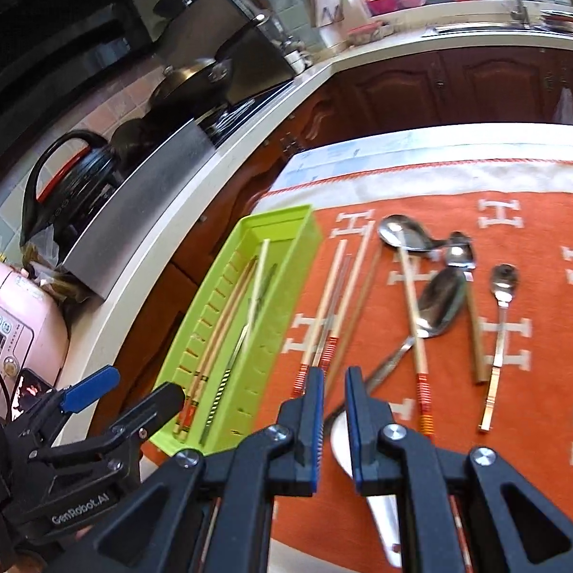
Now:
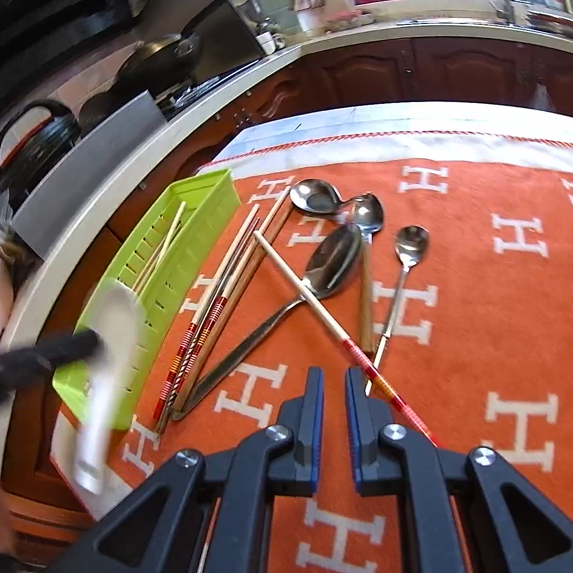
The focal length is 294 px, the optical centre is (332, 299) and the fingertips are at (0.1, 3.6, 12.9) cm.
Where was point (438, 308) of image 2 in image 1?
[533, 338]
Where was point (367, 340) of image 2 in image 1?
[482, 370]
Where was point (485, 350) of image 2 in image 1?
[570, 370]
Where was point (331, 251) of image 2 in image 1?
[440, 291]
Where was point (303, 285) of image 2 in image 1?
[417, 323]
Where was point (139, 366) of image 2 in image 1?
[247, 409]
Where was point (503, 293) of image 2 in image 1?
out of view
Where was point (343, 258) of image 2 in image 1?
[451, 298]
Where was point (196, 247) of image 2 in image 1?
[291, 287]
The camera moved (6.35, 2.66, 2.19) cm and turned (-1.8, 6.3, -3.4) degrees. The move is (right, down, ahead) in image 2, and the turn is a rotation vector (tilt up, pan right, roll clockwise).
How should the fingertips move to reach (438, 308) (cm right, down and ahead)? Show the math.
Same point in image 1: (533, 338)
Lens distortion: too large to triangulate
Depth by eye ≈ 18.4 cm
Right of the camera ≈ 7.0 cm
Down from the camera ≈ 0.6 cm
Offset = (right, down, depth) - fingertips = (7.0, 0.6, 18.4) - (0.1, 3.6, 12.9) = (6.9, -3.0, 5.5) cm
If I closed now, would that point be between the fingertips? no
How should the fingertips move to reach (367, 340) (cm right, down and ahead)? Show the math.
Same point in image 1: (482, 370)
Lens distortion: too large to triangulate
Depth by eye ≈ 18.0 cm
Right of the camera = (x - centre x) * depth / focal length = (367 - 332) * 18.0 / 294 = 2.1 cm
Down from the camera = (y - centre y) * depth / focal length = (340 - 299) * 18.0 / 294 = 2.5 cm
Offset = (right, down, depth) - fingertips = (2.1, 2.5, 18.0) - (0.1, 3.6, 12.9) = (2.0, -1.1, 5.1) cm
If I closed now, would that point be between the fingertips? no
